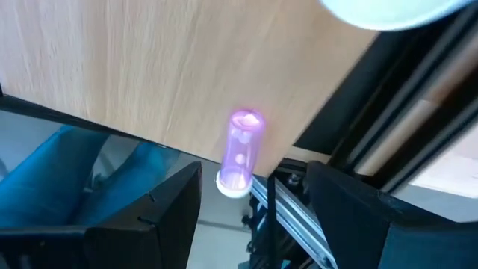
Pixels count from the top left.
### Using a camera-centered coordinate system with x right, y down, z forward, where is the pink bottle, in cm?
0.2, 1.2, 17.2

